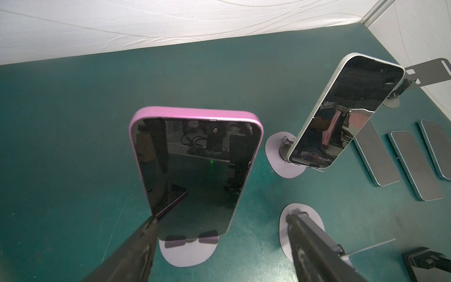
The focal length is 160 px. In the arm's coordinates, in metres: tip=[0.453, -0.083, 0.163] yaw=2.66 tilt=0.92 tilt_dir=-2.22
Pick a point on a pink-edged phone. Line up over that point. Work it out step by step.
Pink-edged phone: at (196, 147)
Spot straight below the gripper: (210, 221)
Offset right in the image ≈ -0.019 m
Offset up in the image ≈ 0.037 m
Image right, in the arm's axes = (cos(yaw), sin(yaw)) = (cos(2.66), sin(2.66)) = (-0.886, 0.463)
Image up, in the arm's axes = (-sin(yaw), cos(yaw)) = (-0.463, -0.886)
Move = offset right * image right + offset up * image up = -0.019 * (-0.886, 0.463) + 0.037 * (-0.463, -0.886) = (0.000, -0.042) m
Target = tip + move = (0.453, -0.083) + (0.000, -0.042) = (0.453, -0.125) m
Distance to move = sqrt(0.000^2 + (-0.042)^2) = 0.042 m
Lined up before the move (within 0.02 m)? 0.042 >= 0.02, so no
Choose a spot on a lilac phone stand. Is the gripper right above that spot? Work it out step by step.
Lilac phone stand: at (289, 170)
Spot straight below the gripper: (210, 221)
Offset right in the image ≈ 0.155 m
Offset up in the image ≈ 0.071 m
Image right, in the arm's axes = (cos(yaw), sin(yaw)) = (cos(2.66), sin(2.66)) = (-0.886, 0.463)
Image up, in the arm's axes = (-sin(yaw), cos(yaw)) = (-0.463, -0.886)
Move = offset right * image right + offset up * image up = 0.155 * (-0.886, 0.463) + 0.071 * (-0.463, -0.886) = (-0.170, 0.009) m
Target = tip + move = (0.453, -0.083) + (-0.170, 0.009) = (0.283, -0.074) m
Distance to move = sqrt((-0.170)^2 + 0.009^2) = 0.170 m
Lined up (within 0.02 m)? 0.170 >= 0.02, so no
